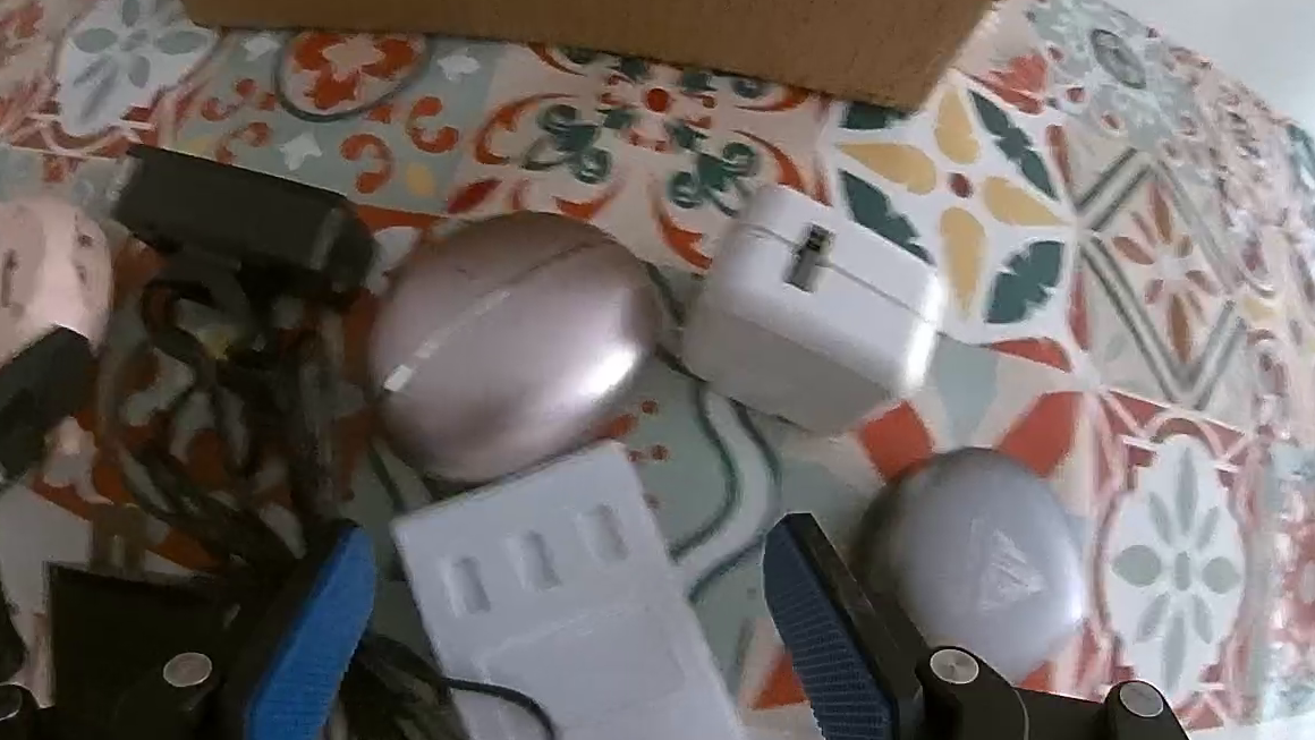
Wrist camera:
Query: If you index the photo as a matrix with rows counted from the top, does the flat white charger block located at 580,632 sit in an earlier row than the white plug cube located at 819,315?
Result: no
Query: If the white plug cube located at 819,315 were pushed toward the right edge of the photo, would it get horizontally farther from the flat white charger block located at 580,632?
Result: yes
Query: Which way should the camera turn, right or left, for the grey rounded case located at 977,587 to still be visible after whatever is at the centre of the current view has left the frame?
Result: right
Query: Working up from the photo's lower edge, would the white plug cube located at 819,315 be met later than the flat white charger block located at 580,632?
Result: yes
